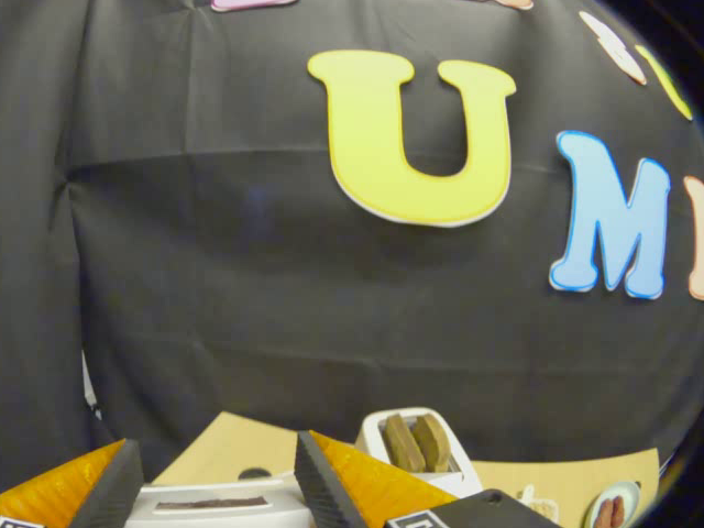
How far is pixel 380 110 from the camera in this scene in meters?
0.55

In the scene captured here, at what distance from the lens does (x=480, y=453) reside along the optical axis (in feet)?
2.29

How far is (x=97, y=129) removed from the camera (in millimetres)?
541

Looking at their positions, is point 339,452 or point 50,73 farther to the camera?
point 50,73

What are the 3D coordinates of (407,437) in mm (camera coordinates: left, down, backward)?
(-100, 266, -443)

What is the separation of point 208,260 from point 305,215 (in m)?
0.20

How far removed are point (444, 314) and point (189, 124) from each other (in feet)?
1.98

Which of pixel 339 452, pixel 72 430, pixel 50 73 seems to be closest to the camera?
pixel 339 452

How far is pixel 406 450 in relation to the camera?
16.52 inches

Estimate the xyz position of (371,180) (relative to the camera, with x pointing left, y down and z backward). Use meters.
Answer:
(-0.039, -0.153, -0.574)

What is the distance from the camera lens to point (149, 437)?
0.72m

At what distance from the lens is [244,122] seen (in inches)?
21.94

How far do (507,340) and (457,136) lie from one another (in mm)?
417

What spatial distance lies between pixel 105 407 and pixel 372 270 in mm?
793

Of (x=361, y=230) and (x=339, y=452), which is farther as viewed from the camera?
(x=361, y=230)

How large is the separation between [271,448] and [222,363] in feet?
0.77

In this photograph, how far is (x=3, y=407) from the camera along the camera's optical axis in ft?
1.22

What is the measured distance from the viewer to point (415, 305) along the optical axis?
0.62 metres

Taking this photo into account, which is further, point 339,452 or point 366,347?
point 366,347

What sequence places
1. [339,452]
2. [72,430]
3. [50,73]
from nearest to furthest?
[339,452], [50,73], [72,430]

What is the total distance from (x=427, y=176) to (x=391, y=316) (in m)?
0.28

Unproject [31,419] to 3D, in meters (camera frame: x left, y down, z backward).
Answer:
(0.631, 0.383, -0.431)

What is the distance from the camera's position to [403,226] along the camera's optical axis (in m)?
0.59
